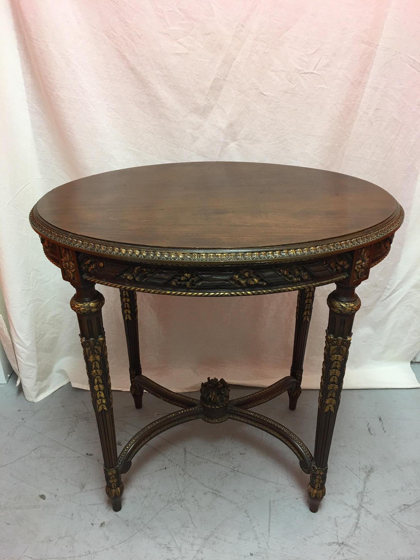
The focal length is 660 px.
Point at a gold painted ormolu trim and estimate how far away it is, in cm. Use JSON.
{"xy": [217, 253], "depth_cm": 133.7}
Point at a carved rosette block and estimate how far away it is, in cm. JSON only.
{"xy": [214, 399], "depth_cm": 194.7}
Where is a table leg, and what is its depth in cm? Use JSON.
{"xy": [331, 383], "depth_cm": 165.6}
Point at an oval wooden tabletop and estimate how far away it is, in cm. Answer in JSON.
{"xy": [216, 206], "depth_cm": 158.2}
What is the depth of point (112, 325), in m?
2.43
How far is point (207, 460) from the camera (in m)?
2.03
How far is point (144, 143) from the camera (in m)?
2.19
